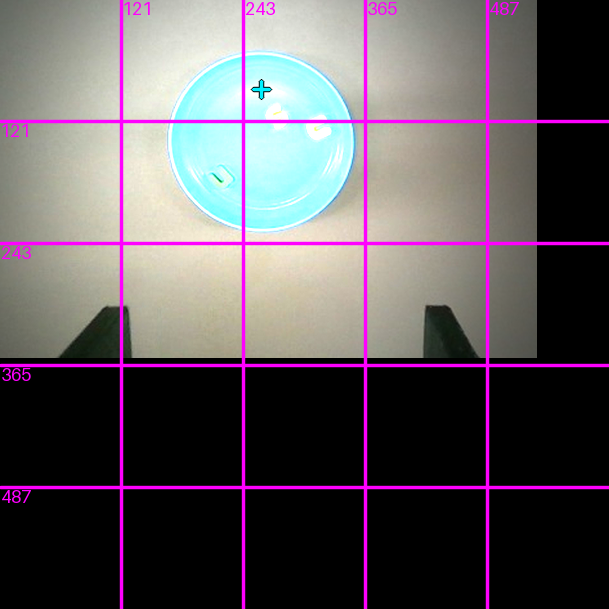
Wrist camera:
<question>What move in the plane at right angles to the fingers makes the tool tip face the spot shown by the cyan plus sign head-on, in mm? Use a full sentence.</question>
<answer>Lining up the fingers on the spot shown by the cyan plus sign means moving them 43 millimetres left and 70 millimetres up.</answer>
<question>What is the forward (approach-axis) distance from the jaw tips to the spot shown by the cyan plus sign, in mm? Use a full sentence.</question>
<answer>The remaining forward travel before the fingers are even with the spot shown by the cyan plus sign is 390 millimetres.</answer>
